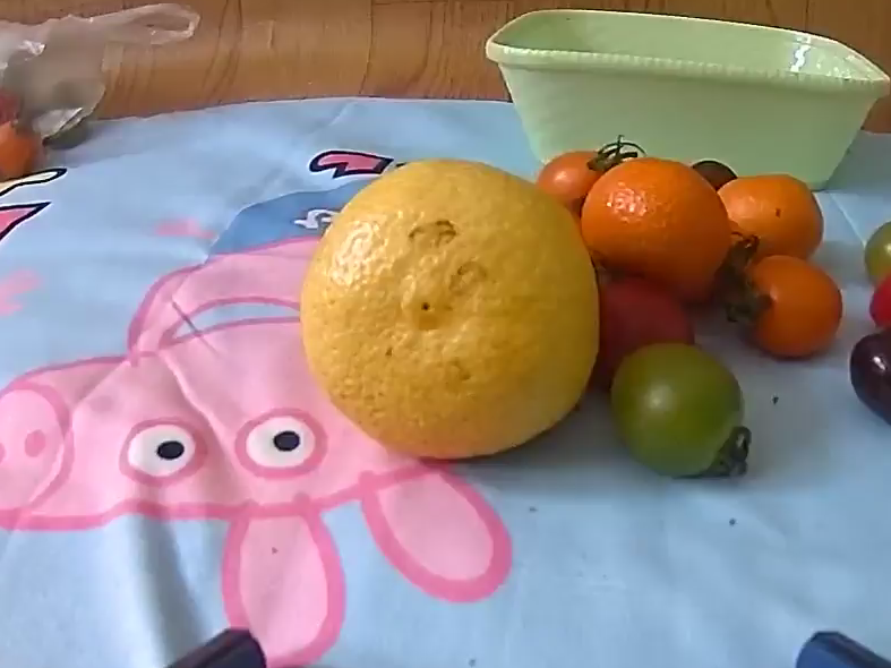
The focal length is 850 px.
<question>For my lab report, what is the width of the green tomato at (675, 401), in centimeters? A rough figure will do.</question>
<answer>3 cm</answer>
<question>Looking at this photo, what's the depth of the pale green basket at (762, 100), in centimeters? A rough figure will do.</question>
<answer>31 cm</answer>
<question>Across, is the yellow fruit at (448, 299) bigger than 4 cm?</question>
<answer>yes</answer>
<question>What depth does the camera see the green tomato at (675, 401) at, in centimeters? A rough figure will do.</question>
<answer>18 cm</answer>
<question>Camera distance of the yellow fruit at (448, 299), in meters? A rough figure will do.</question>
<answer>0.16 m</answer>
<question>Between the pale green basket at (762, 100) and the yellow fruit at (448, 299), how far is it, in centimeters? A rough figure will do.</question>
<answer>21 cm</answer>
